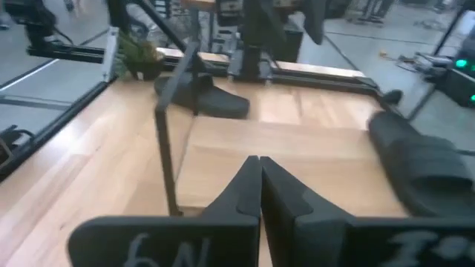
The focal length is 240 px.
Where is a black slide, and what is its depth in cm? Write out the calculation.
Position in the image: (429, 176)
Edge pixels: (390, 182), (455, 149)
Apparent size = √((455 - 390)² + (182 - 149)²) = 73 px
Real size ≈ 9.4 cm
Distance = focal length · real size / apparent size = 240 · 9.4 / 73 = 30.9 cm
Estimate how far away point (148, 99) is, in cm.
55.3
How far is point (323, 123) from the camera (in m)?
0.540
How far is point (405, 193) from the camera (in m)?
0.305
